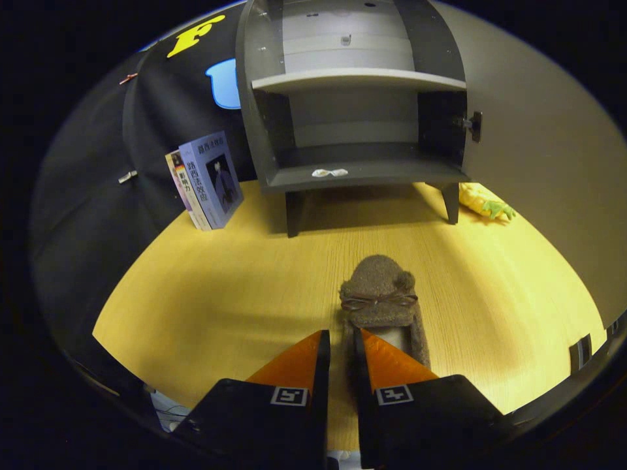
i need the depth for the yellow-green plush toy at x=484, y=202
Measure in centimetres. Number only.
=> 33.3
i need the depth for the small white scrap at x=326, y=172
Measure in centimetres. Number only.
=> 35.2
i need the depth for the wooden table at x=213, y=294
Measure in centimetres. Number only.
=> 32.7
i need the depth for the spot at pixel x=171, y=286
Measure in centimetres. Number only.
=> 35.9
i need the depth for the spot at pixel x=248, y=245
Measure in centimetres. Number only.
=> 42.8
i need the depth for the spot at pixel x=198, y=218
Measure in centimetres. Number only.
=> 49.2
